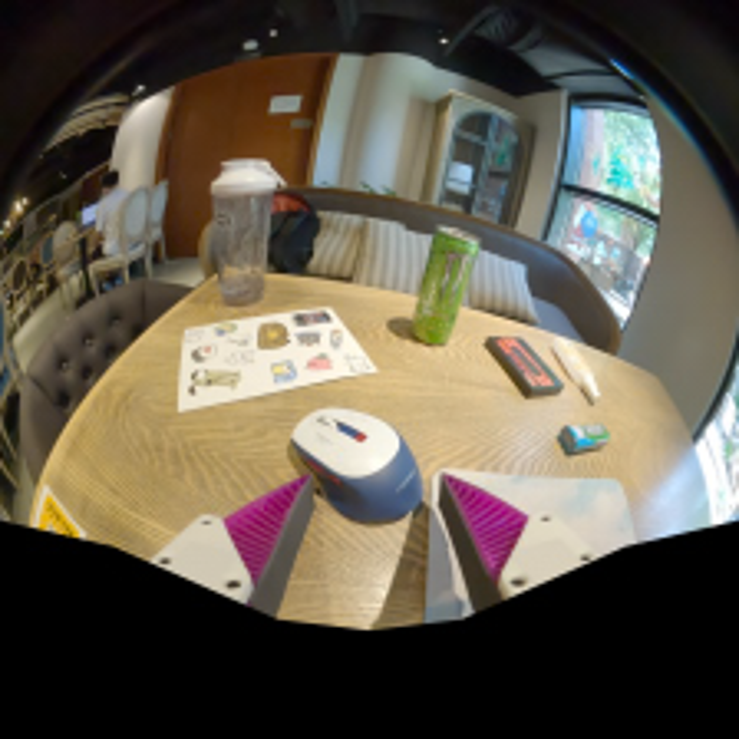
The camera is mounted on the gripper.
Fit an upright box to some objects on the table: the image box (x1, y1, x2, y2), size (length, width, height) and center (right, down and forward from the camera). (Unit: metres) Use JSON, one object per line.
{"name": "white and blue computer mouse", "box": [290, 409, 422, 525], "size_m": [0.100, 0.062, 0.038], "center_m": [-0.009, 0.071, 0.204]}

